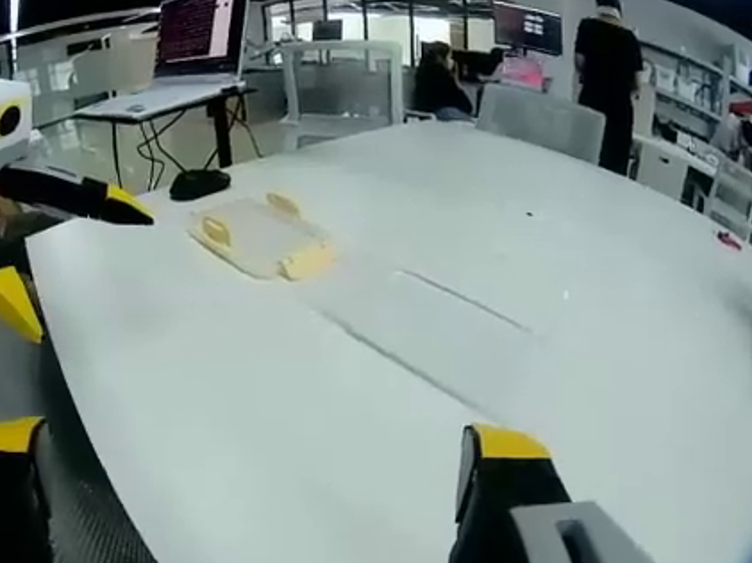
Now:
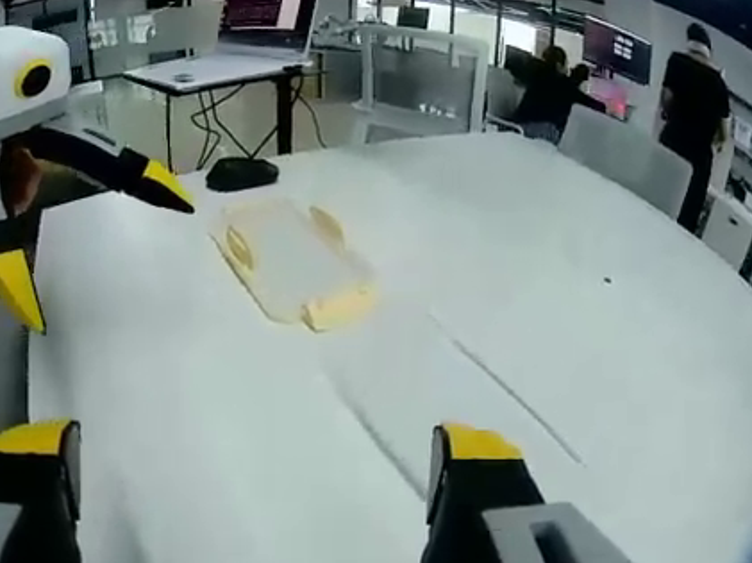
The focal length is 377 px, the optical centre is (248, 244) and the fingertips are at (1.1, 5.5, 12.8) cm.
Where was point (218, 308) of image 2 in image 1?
[208, 278]
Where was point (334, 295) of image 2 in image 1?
[302, 252]
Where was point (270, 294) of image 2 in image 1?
[249, 260]
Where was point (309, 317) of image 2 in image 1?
[285, 270]
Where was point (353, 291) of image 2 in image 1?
[316, 247]
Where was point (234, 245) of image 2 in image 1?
[212, 230]
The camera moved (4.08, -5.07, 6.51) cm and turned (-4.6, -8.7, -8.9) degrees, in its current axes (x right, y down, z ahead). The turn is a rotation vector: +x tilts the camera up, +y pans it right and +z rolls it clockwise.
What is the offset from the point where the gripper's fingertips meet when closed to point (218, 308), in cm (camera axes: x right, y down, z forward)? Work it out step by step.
Match in image 1: (208, 278)
Lens distortion: small
Without the rotation = (208, 278) rotated by (4.6, 8.7, 8.9) degrees = (263, 245)
Parallax in y = 245 − 308 = -63 px
Pixels from centre = 245 − 244 = 1 px
Depth = (focal length × move down − pixels from centre × move ahead) / parallax = (377 × (-5.07) − 1 × 6.51) / (-63) = (-1911.39 − 6.51) / (-63) = -1917.9 / (-63) = 30.4 cm
Right of the camera = (x − centre x) × depth / focal length = (218 − 248) × 30.4 / 377 = -2.4 cm
Down from the camera = (y − centre y) × depth / focal length = (308 − 244) × 30.4 / 377 = 5.2 cm
Offset = (right, down, depth) − fingertips = (-2.4, 5.2, 30.4) − (1.1, 5.5, 12.8) = (-3.5, -0.3, 17.6) cm
If I closed now, would that point be between the fingertips? no
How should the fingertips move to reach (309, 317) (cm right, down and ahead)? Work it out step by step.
Match in image 1: (285, 270)
Lens distortion: small
Without the rotation = (285, 270) rotated by (4.6, 8.7, 8.9) degrees = (341, 250)
Parallax in y = 250 − 317 = -67 px
Pixels from centre = 250 − 244 = 6 px
Depth = (focal length × move down − pixels from centre × move ahead) / parallax = (377 × (-5.07) − 6 × 6.51) / (-67) = (-1911.39 − 39.06) / (-67) = -1950.45 / (-67) = 29.1 cm
Right of the camera = (x − centre x) × depth / focal length = (309 − 248) × 29.1 / 377 = 4.7 cm
Down from the camera = (y − centre y) × depth / focal length = (317 − 244) × 29.1 / 377 = 5.6 cm
Offset = (right, down, depth) − fingertips = (4.7, 5.6, 29.1) − (1.1, 5.5, 12.8) = (3.6, 0.1, 16.3) cm
If I closed now, would that point be between the fingertips? no
